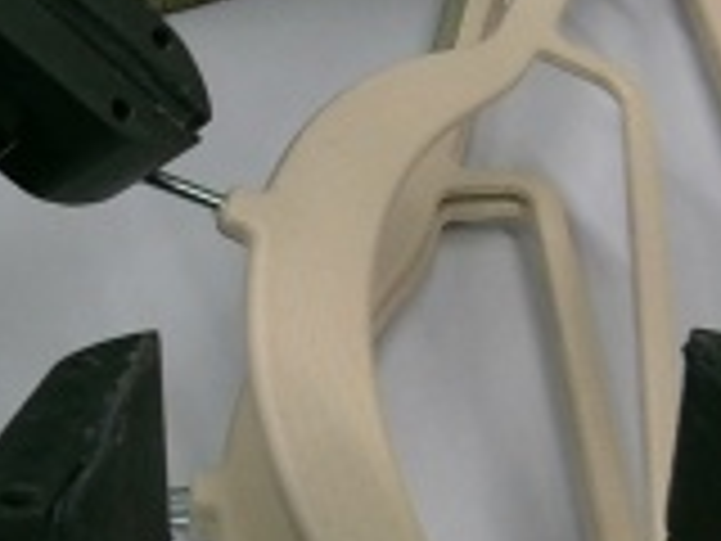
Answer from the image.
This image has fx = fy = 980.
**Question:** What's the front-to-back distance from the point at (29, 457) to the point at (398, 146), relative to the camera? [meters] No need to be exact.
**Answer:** About 0.09 metres.

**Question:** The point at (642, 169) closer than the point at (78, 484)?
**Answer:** No.

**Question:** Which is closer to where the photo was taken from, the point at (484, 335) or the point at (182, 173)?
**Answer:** The point at (484, 335).

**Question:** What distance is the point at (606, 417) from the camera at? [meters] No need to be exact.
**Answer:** About 0.19 metres.

